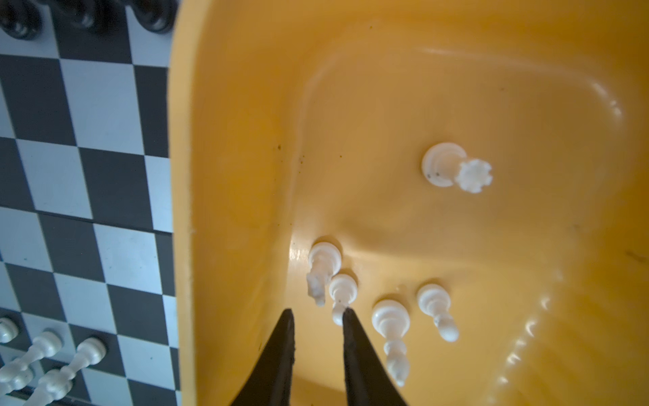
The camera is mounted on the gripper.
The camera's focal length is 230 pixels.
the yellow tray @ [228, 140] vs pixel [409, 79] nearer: yellow tray @ [228, 140]
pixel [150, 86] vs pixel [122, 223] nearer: pixel [150, 86]
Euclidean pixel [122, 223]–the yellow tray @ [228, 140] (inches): 3.8
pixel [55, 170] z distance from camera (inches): 4.5
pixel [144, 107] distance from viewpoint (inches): 3.9
